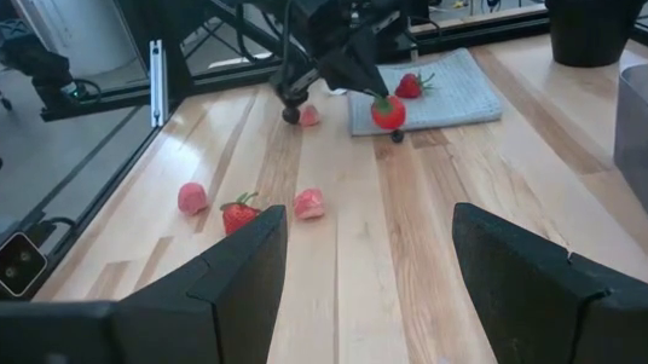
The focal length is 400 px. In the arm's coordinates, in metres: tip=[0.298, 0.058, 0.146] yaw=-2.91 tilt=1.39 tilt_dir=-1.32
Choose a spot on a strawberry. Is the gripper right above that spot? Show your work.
Strawberry: pixel (411, 87)
Going straight down, the gripper lands: below the image
Error right in the image ≈ 0.075 m
Error up in the image ≈ 0.400 m
Image right, in the arm's axes = (cos(yaw), sin(yaw)) = (cos(-2.91), sin(-2.91)) = (-0.973, -0.230)
Image up, in the arm's axes = (-sin(yaw), cos(yaw)) = (0.230, -0.973)
Move = error right · image right + error up · image up = 0.075 · (-0.973, -0.230) + 0.400 · (0.230, -0.973) = (0.019, -0.406) m
Target = tip + move = (0.298, 0.058) + (0.019, -0.406) = (0.317, -0.348) m
Distance to move = √(0.019² + (-0.406)²) = 0.406 m
Lined up (within 0.02 m)? 0.406 ≥ 0.02, so no
